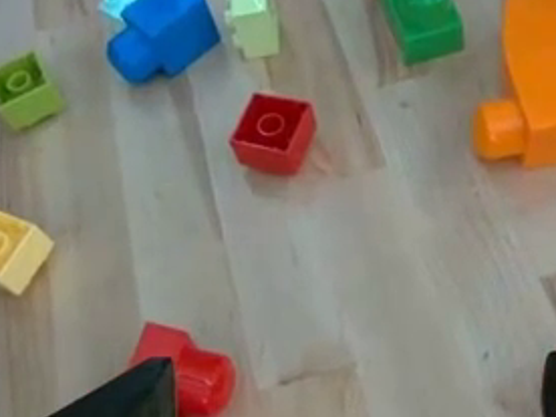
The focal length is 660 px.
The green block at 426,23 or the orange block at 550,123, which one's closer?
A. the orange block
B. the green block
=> A
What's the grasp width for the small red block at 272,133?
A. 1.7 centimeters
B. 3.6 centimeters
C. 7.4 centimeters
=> B
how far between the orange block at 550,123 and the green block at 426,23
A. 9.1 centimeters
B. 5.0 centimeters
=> A
